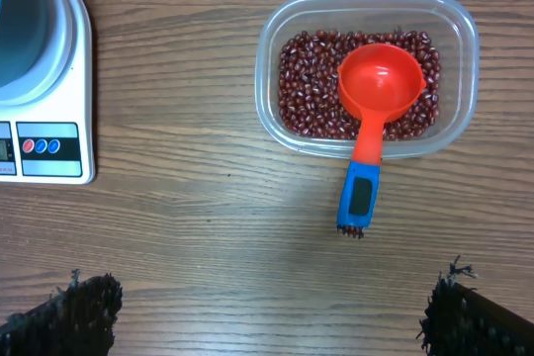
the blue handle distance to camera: 0.22 metres
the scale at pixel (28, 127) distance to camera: 0.32 metres
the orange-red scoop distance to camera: 0.27 metres
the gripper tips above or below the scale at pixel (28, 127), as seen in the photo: below
